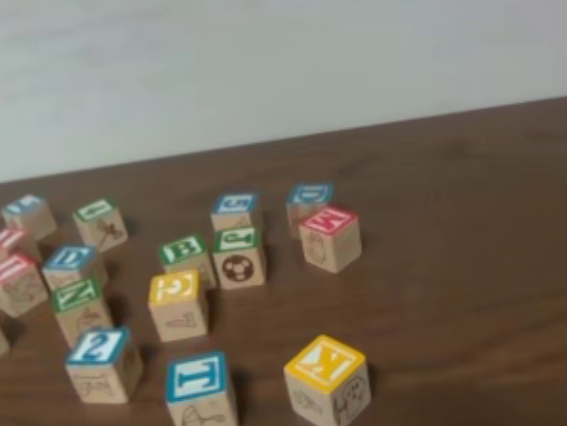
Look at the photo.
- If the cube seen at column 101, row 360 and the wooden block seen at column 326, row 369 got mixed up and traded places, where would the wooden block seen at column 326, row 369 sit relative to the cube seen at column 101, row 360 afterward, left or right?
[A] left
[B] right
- A
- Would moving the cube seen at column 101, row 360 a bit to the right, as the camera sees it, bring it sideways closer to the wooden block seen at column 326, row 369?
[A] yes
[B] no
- A
